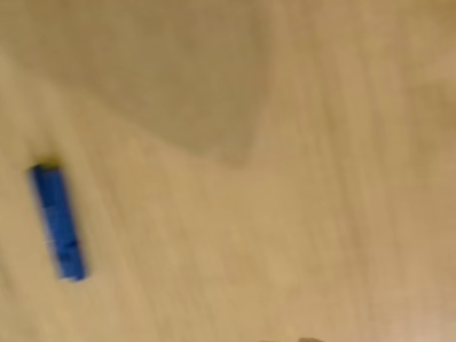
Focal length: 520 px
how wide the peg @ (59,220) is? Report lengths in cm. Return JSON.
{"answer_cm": 1.2}
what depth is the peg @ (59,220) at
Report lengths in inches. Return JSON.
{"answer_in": 7.8}
